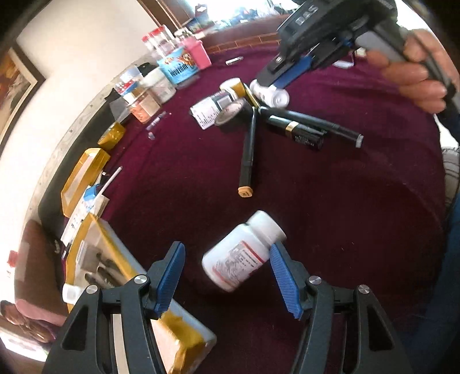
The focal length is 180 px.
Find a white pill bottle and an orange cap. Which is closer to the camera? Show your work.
White pill bottle: at (242, 253), depth ≈ 11.2 cm
Orange cap: at (245, 192), depth ≈ 16.6 cm
Comparison: 11.2 < 16.6
Closer: white pill bottle
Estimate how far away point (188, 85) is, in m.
0.45
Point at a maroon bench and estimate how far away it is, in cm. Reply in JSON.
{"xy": [331, 201], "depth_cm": 13.6}
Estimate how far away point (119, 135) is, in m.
0.49
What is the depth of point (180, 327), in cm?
9.7
